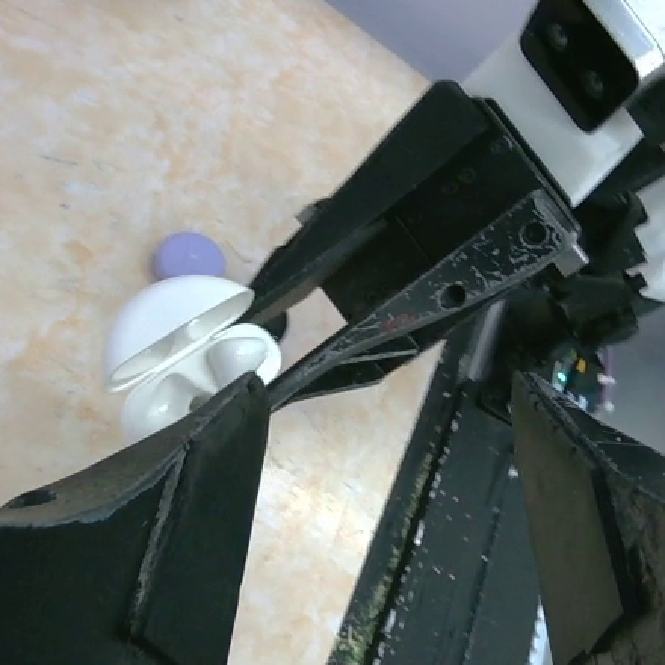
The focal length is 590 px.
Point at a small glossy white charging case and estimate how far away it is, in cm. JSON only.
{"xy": [179, 348], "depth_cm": 16.2}
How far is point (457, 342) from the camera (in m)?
0.537
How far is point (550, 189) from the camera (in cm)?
19.3
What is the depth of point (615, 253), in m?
0.328
